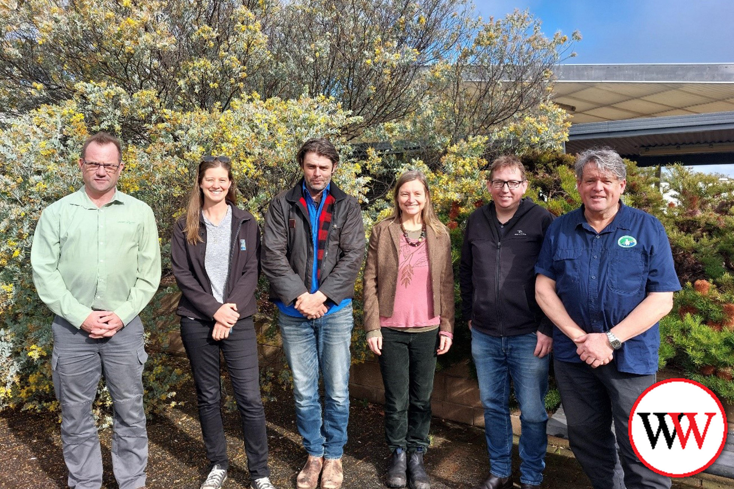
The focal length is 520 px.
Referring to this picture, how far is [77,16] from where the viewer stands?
587cm

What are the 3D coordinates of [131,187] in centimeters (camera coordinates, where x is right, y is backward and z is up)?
(-195, -432, 48)

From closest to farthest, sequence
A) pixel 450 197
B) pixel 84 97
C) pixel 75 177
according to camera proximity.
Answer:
pixel 75 177 < pixel 450 197 < pixel 84 97

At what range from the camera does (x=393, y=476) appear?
3.30 meters

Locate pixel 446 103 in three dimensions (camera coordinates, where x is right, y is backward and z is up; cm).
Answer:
(112, -745, 201)

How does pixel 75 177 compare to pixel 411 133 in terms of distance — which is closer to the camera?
pixel 75 177

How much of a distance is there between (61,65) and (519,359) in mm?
6630

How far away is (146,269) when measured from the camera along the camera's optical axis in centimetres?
314

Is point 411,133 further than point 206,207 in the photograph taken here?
Yes

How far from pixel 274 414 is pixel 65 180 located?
99.1 inches

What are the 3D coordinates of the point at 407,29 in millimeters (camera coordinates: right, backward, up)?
(613, -7944, 3265)

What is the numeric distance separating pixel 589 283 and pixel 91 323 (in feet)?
8.63

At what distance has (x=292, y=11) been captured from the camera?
7792 mm

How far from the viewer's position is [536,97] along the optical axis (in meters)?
7.71

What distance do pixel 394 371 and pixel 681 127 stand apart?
6.83 m

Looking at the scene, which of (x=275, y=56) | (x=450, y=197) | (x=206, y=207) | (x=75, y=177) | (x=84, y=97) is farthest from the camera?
(x=275, y=56)

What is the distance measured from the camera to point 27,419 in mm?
4360

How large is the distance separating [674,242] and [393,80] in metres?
4.74

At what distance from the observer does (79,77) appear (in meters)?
6.52

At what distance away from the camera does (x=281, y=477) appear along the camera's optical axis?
342cm

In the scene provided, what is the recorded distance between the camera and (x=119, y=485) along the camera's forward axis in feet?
10.1

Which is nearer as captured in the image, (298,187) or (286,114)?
(298,187)

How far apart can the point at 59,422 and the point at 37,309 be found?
95 centimetres
